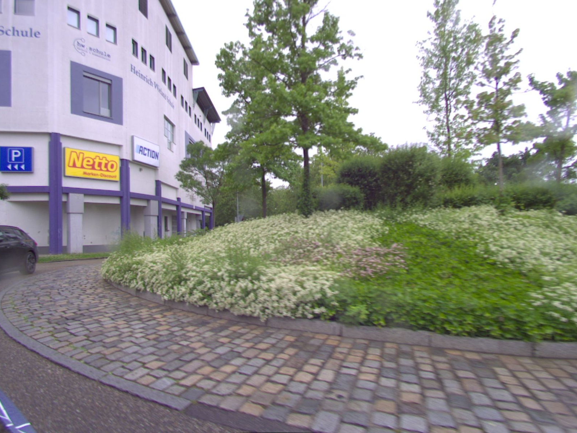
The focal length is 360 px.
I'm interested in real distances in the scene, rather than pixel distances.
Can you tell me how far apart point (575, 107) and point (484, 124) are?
18.8 ft

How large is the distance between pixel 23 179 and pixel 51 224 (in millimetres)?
3523

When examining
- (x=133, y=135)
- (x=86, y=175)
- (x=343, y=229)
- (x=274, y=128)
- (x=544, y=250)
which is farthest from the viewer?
(x=133, y=135)

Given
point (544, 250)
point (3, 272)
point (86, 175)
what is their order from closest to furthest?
point (544, 250)
point (3, 272)
point (86, 175)

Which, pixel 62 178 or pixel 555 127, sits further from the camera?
pixel 62 178

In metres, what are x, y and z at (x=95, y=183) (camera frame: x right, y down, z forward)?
(-13.95, -2.28, 25.61)

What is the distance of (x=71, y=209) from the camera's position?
2395 centimetres

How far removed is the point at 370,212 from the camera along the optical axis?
862 cm

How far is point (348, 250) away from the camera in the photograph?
601 centimetres

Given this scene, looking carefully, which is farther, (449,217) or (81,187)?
(81,187)

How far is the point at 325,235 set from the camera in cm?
674

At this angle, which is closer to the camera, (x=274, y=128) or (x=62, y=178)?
(x=274, y=128)

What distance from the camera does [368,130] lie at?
905cm

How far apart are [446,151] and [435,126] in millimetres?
9743

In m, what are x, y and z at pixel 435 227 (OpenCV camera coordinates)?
(2.91, 0.22, 7.22)

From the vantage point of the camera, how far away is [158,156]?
104 feet

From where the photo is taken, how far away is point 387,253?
18.8 ft

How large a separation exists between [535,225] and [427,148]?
11.5 feet

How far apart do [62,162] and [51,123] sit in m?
2.49

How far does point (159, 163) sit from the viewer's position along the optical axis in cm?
3172

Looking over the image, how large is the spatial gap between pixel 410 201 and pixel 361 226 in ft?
9.14

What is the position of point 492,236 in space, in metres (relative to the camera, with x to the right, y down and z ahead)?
(3.63, 0.35, 6.50)

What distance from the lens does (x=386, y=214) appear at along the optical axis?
857 cm
